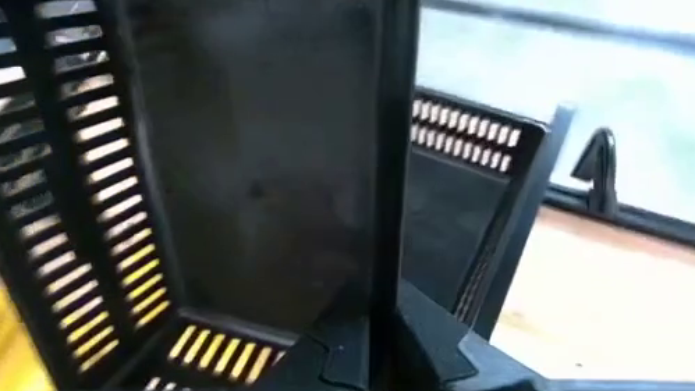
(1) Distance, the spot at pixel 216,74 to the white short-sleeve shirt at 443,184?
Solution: No white short-sleeve shirt in view, so I can't say.
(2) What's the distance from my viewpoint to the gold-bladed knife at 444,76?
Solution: No gold-bladed knife in view, so I can't say.
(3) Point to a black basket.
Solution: 226,162
